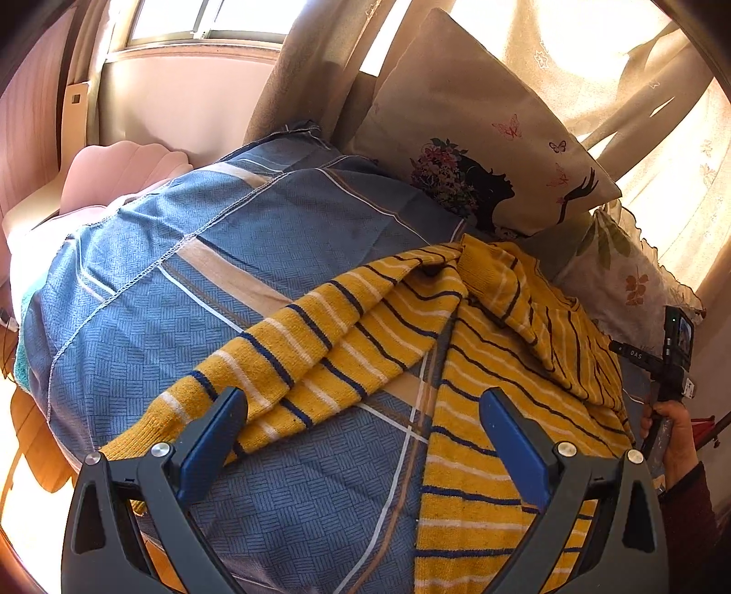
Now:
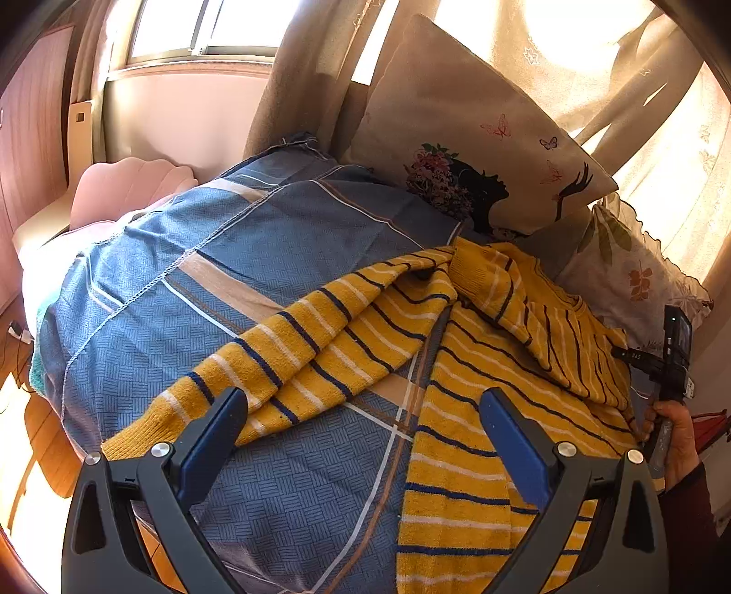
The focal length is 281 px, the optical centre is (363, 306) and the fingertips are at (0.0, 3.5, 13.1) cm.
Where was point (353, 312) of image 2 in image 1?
[366, 307]
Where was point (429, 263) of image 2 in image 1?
[439, 259]
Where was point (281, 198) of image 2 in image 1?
[285, 186]
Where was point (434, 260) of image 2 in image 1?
[443, 256]
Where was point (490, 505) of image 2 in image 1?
[503, 506]
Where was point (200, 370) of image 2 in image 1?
[205, 369]
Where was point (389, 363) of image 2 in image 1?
[402, 361]
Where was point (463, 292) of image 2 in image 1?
[471, 290]
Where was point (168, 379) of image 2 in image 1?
[166, 377]
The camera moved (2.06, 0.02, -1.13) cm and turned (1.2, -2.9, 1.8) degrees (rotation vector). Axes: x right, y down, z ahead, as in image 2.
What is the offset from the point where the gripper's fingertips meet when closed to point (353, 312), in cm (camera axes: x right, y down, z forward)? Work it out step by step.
In image 1: (366, 307)
Lens distortion: small
Corrected for the turn = (366, 307) rotated by (-1.2, 2.9, -1.8) degrees = (380, 313)
Disparity in x = 380 - 353 = 27 px
Pixels from centre = 380 - 363 = 17 px
Depth = (focal length * move right - pixels from centre * move ahead) / disparity = (281 * 2.06 - 17 * (-1.13)) / 27 = (578.86 - (-19.21)) / 27 = 598.07 / 27 = 22.2 cm
Right of the camera = (x - centre x) * depth / focal length = (353 - 363) * 22.2 / 281 = -0.8 cm
Down from the camera = (y - centre y) * depth / focal length = (312 - 306) * 22.2 / 281 = 0.5 cm
Offset = (right, down, depth) - fingertips = (-0.8, 0.5, 22.2) - (0.0, 3.5, 13.1) = (-0.8, -3.0, 9.1) cm
Is that point where the fingertips would close? no
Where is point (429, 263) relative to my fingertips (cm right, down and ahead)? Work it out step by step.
In image 1: (439, 259)
Lens distortion: small
Corrected for the turn = (439, 259) rotated by (-1.2, 2.9, -1.8) degrees = (453, 262)
Disparity in x = 453 - 429 = 24 px
Pixels from centre = 453 - 363 = 90 px
Depth = (focal length * move right - pixels from centre * move ahead) / disparity = (281 * 2.06 - 90 * (-1.13)) / 24 = (578.86 - (-101.7)) / 24 = 680.56 / 24 = 28.4 cm
Right of the camera ≈ 6.8 cm
Down from the camera ≈ -4.5 cm
Offset = (right, down, depth) - fingertips = (6.8, -4.5, 28.4) - (0.0, 3.5, 13.1) = (6.8, -8.0, 15.3) cm
Is that point where the fingertips would close? no
